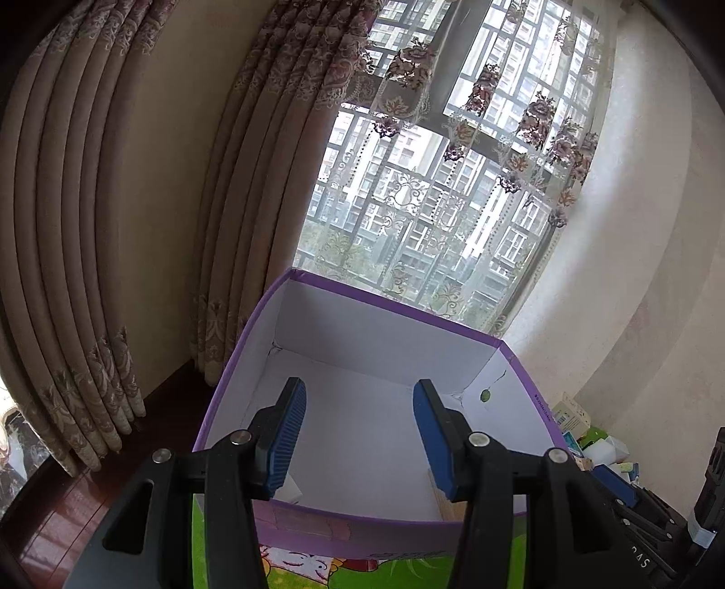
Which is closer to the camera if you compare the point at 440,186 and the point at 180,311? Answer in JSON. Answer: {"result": "point at 440,186"}
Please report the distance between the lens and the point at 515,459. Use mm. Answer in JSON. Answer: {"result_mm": 66}
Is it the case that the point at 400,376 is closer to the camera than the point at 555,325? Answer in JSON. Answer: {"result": true}
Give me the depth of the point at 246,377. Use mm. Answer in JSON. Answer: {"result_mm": 213}
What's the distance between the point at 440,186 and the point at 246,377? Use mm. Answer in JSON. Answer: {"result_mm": 688}
